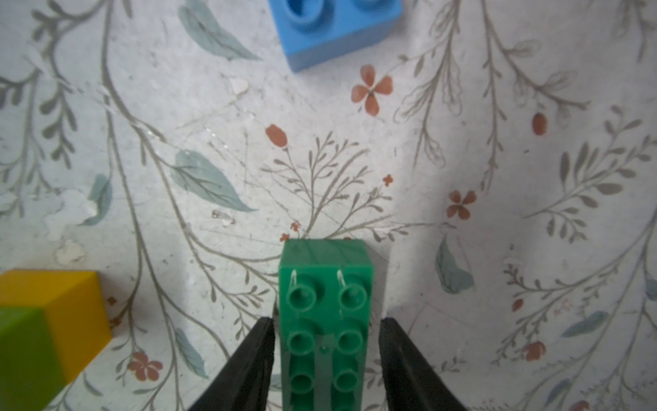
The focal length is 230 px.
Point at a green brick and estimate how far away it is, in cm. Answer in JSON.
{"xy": [325, 269], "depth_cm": 7.6}
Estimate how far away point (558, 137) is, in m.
0.09
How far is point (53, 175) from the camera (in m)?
0.08
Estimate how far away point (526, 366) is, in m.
0.12
